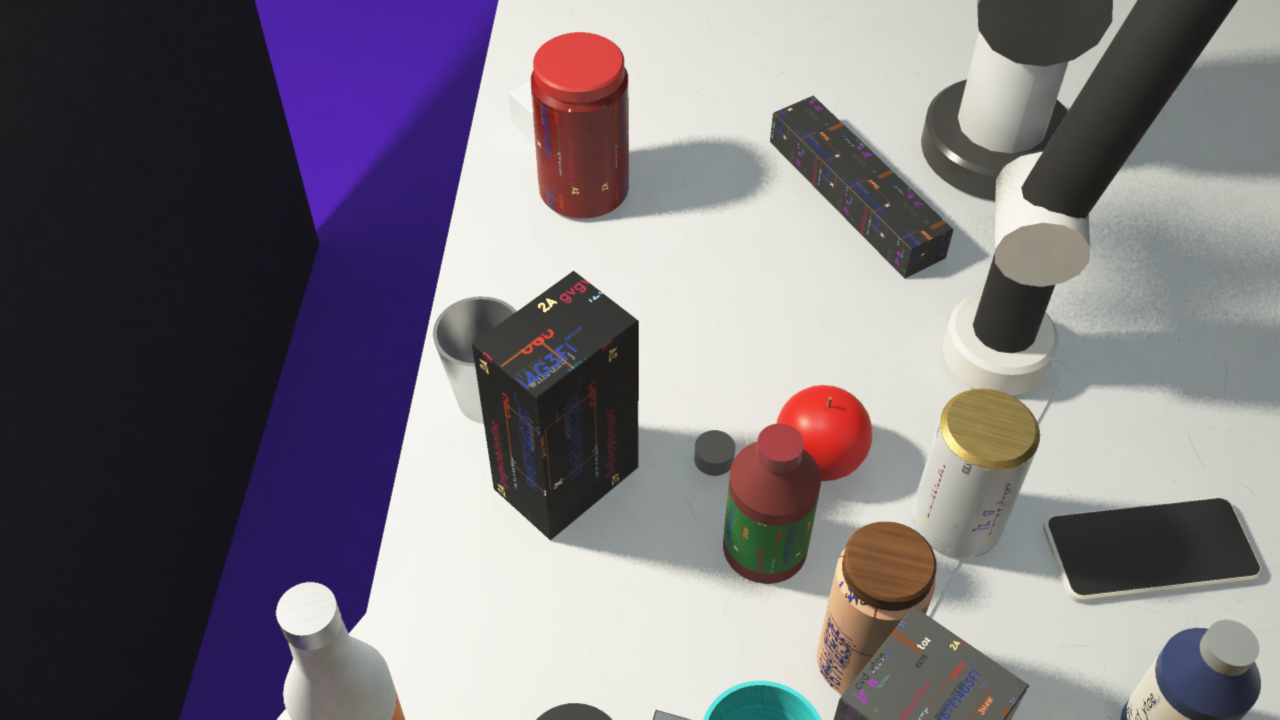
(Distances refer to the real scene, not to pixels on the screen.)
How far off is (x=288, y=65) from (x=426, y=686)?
163.6cm

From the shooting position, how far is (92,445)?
131.8 centimetres

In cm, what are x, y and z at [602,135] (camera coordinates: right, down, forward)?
(-3.1, -18.3, 111.1)

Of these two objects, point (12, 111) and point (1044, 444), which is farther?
point (12, 111)

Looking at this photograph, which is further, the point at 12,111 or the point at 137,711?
the point at 137,711

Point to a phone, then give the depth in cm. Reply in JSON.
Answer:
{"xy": [1151, 549], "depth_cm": 97.7}

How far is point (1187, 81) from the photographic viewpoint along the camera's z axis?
1.304 m

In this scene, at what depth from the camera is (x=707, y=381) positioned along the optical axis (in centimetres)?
107.6

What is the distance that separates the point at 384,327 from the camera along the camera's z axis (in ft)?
6.426

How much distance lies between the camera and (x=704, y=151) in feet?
4.073

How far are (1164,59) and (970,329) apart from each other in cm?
29.8

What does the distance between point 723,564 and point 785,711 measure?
15.0 centimetres

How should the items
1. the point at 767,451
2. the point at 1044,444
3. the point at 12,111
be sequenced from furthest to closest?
the point at 12,111 > the point at 1044,444 > the point at 767,451

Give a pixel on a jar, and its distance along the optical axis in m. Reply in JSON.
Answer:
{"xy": [872, 596], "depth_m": 0.804}

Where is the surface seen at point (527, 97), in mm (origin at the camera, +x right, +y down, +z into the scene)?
(-101, -236, 1226)

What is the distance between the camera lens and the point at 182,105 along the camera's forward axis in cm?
149.4

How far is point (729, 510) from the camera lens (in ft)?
3.052

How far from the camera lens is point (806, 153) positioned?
119.9 centimetres

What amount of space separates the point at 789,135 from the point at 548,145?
0.227m
